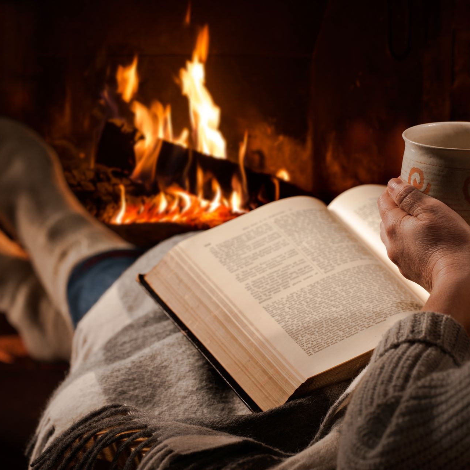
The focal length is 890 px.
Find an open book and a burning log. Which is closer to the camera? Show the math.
Open book: at (306, 292), depth ≈ 78.5 cm
Burning log: at (188, 169), depth ≈ 120.5 cm
Compare the depths: 78.5 < 120.5
Closer to the camera: open book
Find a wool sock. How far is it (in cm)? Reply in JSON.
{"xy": [33, 201], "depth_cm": 119.2}
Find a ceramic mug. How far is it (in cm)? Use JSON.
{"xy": [469, 174], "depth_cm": 65.8}
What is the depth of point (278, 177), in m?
1.21
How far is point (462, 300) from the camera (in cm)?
62.5
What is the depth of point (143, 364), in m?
0.80
